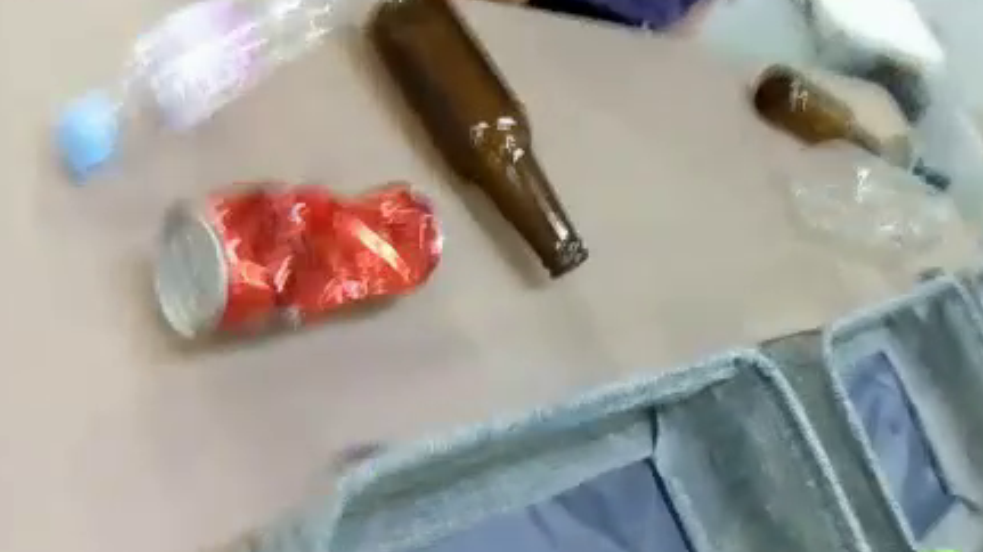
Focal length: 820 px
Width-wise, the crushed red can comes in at 5.9 cm.
